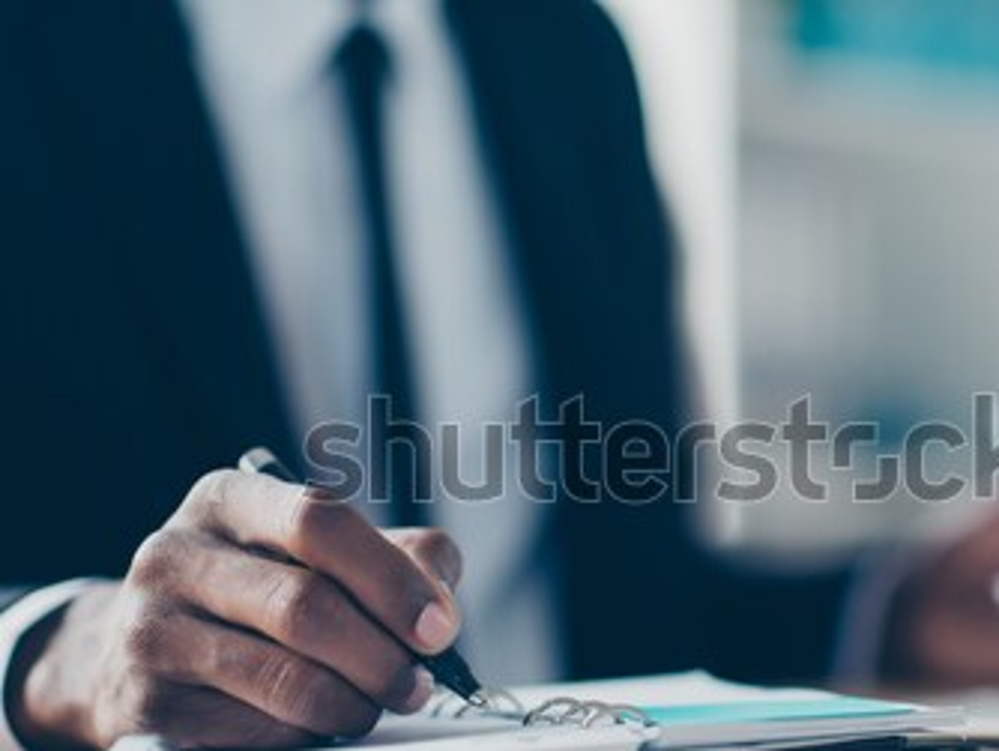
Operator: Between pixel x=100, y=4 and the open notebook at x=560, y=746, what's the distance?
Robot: roughly 63 centimeters
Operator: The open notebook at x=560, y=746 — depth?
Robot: roughly 80 centimeters
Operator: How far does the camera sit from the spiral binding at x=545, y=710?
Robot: roughly 89 centimeters
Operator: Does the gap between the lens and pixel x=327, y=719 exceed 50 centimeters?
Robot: yes
